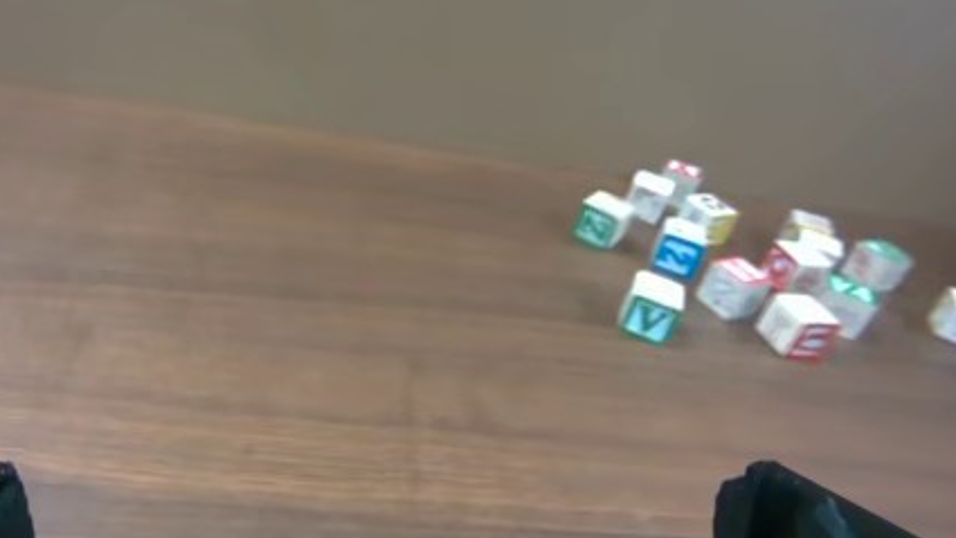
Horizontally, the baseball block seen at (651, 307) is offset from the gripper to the right.
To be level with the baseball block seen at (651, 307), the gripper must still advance 12.3 inches.
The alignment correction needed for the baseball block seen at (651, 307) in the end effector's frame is 6.3 inches right and 6.3 inches down.
